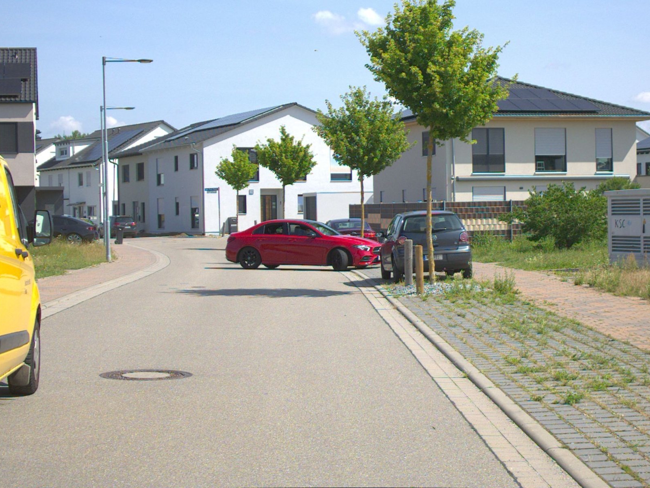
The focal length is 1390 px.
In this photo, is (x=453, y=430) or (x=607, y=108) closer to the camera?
(x=453, y=430)

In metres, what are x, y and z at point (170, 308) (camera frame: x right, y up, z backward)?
(-2.41, -1.00, -21.81)

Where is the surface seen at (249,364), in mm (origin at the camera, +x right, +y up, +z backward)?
(-753, -1198, -13903)

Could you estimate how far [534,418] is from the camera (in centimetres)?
1038

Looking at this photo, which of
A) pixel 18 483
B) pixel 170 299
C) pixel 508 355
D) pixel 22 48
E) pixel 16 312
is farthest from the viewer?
pixel 22 48

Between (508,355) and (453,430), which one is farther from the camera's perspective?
(508,355)

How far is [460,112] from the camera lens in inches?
971

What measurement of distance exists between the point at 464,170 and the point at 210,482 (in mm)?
57304

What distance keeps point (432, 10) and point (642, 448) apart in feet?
56.4

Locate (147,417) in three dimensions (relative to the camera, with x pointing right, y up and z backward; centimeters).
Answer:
(-133, -129, -1040)

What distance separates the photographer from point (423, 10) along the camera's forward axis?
989 inches

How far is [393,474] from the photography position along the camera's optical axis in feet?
27.1

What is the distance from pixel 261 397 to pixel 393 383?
4.87 feet

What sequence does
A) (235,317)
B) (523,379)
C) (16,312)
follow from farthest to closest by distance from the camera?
(235,317), (523,379), (16,312)

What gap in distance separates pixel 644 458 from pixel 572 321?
9.46m

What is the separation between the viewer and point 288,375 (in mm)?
13144

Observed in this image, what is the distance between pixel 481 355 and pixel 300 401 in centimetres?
374

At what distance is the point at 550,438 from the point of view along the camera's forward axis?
943cm

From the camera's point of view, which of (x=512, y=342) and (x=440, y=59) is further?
(x=440, y=59)

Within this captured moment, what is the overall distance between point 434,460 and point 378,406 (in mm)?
2301

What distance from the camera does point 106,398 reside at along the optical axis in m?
11.6

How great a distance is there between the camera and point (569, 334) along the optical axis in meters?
16.4

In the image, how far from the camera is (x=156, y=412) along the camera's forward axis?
10657 millimetres
